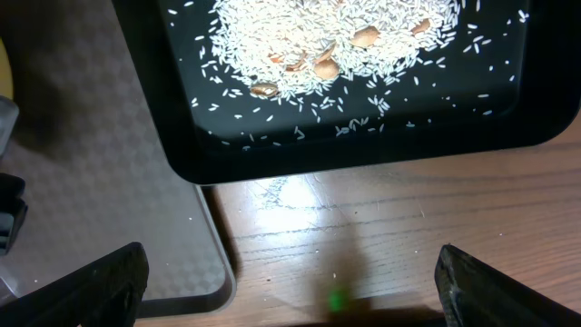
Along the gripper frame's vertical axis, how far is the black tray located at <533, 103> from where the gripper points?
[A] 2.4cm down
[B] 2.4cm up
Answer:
B
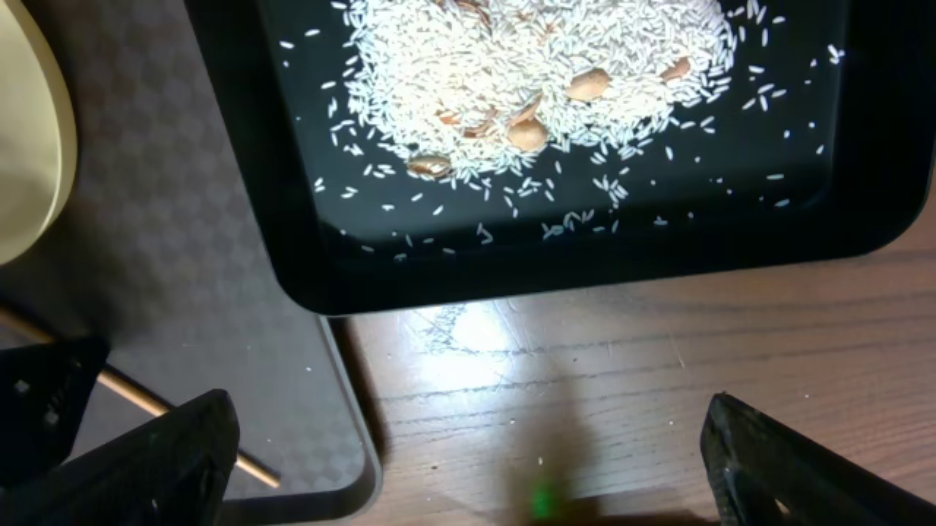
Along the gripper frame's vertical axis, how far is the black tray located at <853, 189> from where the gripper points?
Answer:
1.4cm up
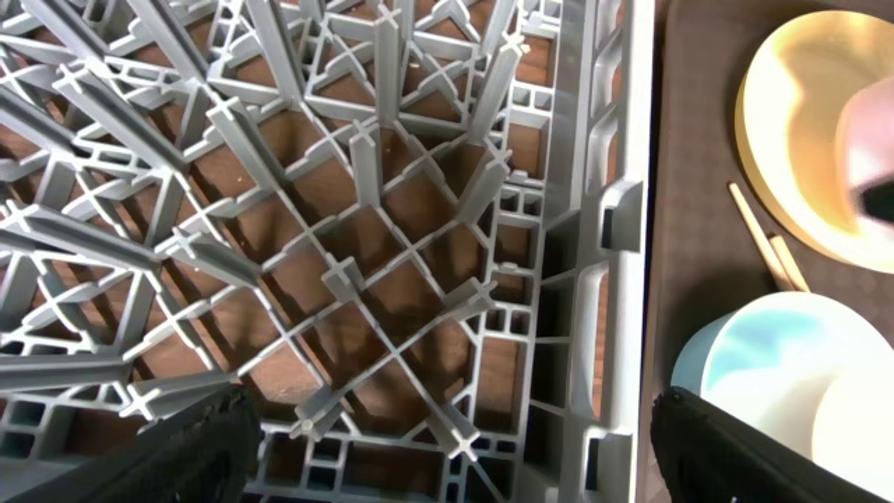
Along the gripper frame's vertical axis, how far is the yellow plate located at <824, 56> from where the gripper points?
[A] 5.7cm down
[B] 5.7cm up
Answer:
B
